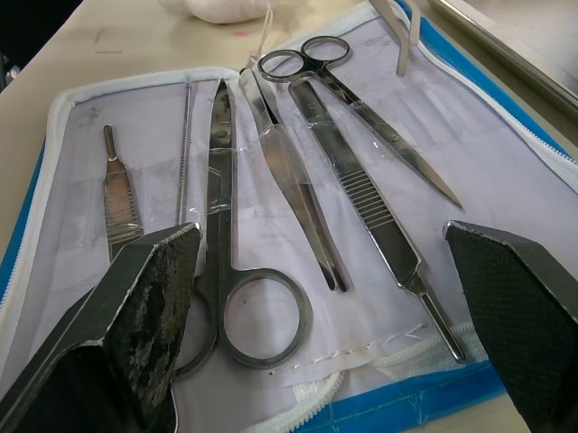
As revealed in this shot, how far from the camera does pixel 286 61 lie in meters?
0.176

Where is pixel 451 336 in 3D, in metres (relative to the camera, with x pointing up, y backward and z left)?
(-0.029, -0.084, -0.038)

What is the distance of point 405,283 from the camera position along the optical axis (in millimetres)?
94

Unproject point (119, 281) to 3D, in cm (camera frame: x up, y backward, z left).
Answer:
(-1.2, -6.3, 3.1)

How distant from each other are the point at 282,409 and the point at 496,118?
0.123 metres

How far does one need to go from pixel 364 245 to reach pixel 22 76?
0.672ft

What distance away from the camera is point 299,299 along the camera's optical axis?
0.311 ft

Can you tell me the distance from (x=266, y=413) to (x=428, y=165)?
8.9 cm

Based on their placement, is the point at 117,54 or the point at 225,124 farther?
the point at 117,54

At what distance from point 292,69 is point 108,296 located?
143mm

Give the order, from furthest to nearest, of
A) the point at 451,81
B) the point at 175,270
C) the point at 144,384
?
1. the point at 451,81
2. the point at 175,270
3. the point at 144,384

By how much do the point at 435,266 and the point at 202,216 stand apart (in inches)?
2.78

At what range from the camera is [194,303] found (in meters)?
0.096

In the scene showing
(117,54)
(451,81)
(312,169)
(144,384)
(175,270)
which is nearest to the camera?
(144,384)

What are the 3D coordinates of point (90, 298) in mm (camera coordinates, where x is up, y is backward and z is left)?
(-14, -60, 34)

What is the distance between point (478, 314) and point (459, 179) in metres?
0.047

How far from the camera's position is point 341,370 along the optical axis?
0.082m

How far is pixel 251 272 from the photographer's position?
9.9cm

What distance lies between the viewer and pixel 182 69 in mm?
169

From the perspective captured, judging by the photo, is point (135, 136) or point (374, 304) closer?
point (374, 304)

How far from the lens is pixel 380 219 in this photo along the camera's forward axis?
0.106 metres

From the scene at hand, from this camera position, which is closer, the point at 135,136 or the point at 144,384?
the point at 144,384

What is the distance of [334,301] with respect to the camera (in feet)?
0.307
